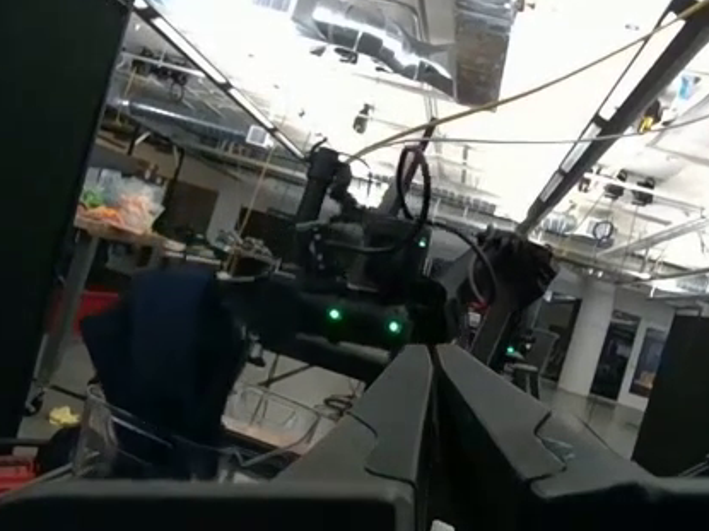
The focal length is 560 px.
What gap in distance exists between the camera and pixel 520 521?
0.06 meters

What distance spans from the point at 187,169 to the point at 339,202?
415.3 centimetres

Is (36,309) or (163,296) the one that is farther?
(36,309)

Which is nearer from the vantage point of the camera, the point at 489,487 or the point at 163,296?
the point at 489,487

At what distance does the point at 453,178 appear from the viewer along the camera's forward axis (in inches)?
199.25

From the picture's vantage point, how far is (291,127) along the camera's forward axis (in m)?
5.25

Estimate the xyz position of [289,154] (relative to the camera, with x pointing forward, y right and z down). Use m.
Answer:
(5.312, -0.609, -1.055)

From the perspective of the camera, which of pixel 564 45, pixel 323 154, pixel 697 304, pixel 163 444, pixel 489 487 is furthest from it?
pixel 697 304

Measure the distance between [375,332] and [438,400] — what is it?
43.5 centimetres

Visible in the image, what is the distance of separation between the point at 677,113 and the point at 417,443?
14.292ft

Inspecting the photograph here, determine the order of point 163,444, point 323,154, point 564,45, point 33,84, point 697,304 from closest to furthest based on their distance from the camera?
1. point 163,444
2. point 323,154
3. point 33,84
4. point 564,45
5. point 697,304

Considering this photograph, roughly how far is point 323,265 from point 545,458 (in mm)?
467

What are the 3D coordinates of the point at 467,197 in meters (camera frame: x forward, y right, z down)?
(5.049, 1.041, -0.627)

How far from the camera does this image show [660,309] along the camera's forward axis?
15.452 feet

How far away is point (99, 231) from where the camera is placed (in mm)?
2827

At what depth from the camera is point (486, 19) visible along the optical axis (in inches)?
130.42

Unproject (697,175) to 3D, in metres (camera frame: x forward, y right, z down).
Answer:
(4.545, 2.927, -0.772)

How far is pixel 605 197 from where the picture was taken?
4833 millimetres

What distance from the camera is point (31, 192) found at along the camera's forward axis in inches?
63.47

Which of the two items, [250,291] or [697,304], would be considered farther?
[697,304]

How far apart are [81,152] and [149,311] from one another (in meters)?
1.42

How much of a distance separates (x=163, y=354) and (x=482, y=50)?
3611mm

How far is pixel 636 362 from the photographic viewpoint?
4.64 meters
